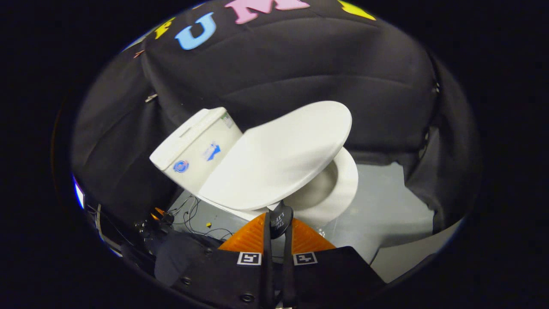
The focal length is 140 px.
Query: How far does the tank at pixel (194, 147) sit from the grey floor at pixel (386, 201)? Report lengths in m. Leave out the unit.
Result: 0.808
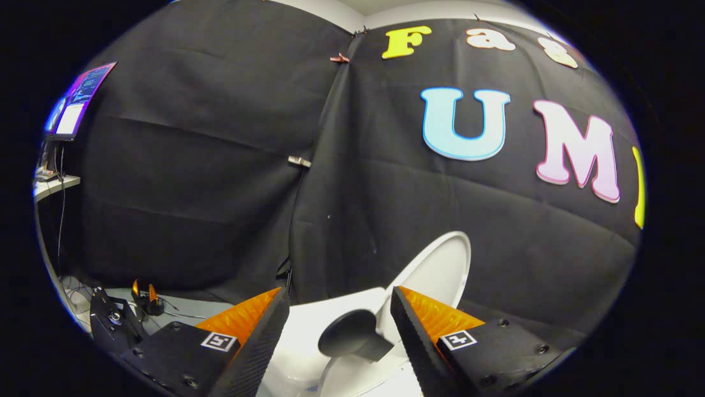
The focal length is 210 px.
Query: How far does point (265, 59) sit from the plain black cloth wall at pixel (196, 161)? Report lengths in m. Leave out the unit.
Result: 0.589
